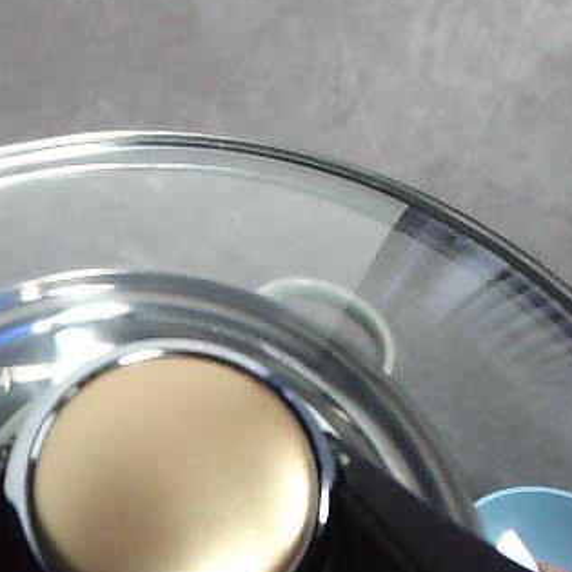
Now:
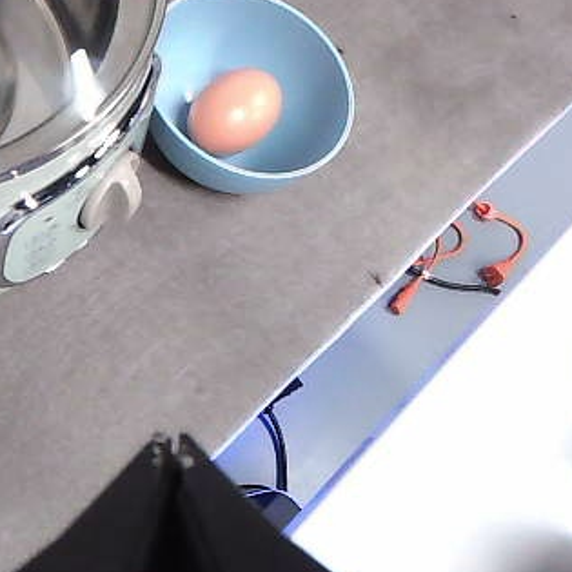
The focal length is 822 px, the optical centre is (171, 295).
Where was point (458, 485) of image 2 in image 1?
out of view
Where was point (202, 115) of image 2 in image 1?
out of view
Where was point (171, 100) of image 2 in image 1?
out of view
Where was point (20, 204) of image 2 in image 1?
out of view
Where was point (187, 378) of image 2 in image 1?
out of view
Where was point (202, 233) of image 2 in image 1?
out of view
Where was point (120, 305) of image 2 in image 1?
out of view
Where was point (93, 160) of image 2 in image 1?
out of view
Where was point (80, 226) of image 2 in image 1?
out of view
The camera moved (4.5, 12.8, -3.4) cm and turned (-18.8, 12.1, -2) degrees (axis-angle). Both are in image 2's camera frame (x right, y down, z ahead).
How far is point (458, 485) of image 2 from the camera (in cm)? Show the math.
Match in image 1: out of view, so can't triangulate
Estimated depth ~ 43.3 cm
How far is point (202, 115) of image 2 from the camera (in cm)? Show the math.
Match in image 1: out of view, so can't triangulate
Estimated depth ~ 45.4 cm
